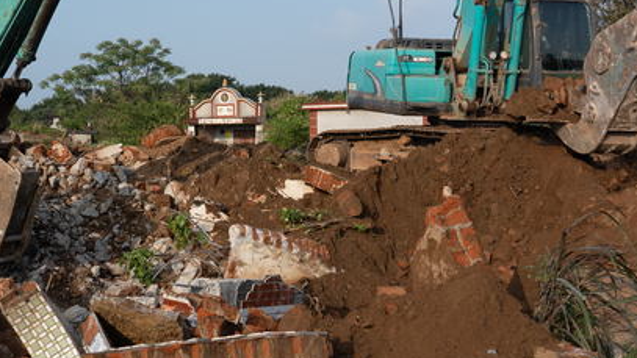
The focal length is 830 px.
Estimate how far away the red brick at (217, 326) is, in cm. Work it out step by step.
Opposite edges: (196, 320), (239, 331)
Real size ≈ 26.5 cm
Size in the image = √((239 − 196)² + (331 − 320)²) = 44 px
Depth = focal length × real size / size in the image = 830 × 26.5 / 44 = 499.9 cm
